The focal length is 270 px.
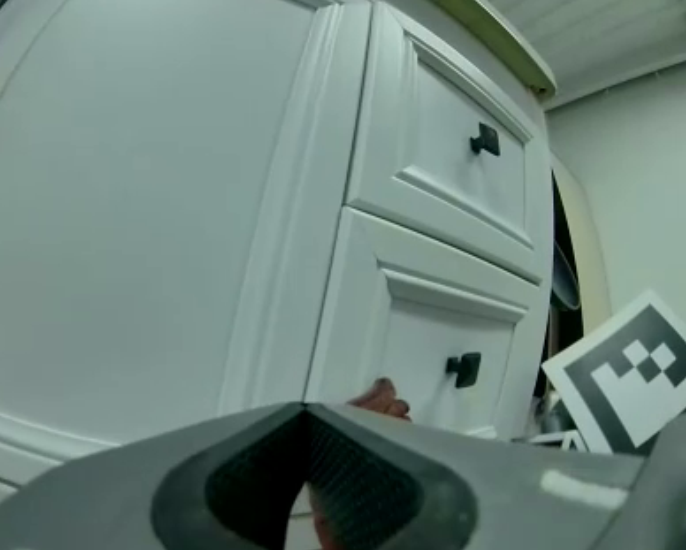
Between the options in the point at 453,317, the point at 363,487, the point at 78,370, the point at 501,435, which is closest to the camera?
the point at 363,487

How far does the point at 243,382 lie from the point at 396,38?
31.2 cm

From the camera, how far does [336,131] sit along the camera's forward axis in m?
0.171

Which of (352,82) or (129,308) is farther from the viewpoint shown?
(352,82)

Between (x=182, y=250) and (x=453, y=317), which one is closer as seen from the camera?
(x=182, y=250)

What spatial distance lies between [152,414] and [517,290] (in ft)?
1.140

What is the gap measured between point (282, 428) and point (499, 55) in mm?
514

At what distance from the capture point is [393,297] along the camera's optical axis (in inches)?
7.66

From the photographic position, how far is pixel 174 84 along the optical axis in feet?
0.401

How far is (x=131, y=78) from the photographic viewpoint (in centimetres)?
10.8

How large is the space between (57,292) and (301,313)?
14.0 cm

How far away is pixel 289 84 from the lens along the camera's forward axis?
0.522ft

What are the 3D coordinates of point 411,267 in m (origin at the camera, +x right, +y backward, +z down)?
(0.050, -0.196, -0.005)

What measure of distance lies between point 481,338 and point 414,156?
184 mm

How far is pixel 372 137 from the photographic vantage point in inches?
7.19

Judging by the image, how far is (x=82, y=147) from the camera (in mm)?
97

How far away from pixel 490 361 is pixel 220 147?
12.29 inches

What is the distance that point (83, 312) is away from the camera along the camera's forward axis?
10.0 cm

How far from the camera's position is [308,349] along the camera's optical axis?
159 mm

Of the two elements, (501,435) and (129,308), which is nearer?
(129,308)

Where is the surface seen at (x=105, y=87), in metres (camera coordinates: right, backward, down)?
(-0.137, -0.100, -0.114)

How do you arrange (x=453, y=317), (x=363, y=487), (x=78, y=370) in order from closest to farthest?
1. (x=363, y=487)
2. (x=78, y=370)
3. (x=453, y=317)

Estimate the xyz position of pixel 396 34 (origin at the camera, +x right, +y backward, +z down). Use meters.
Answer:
(0.059, -0.202, -0.226)
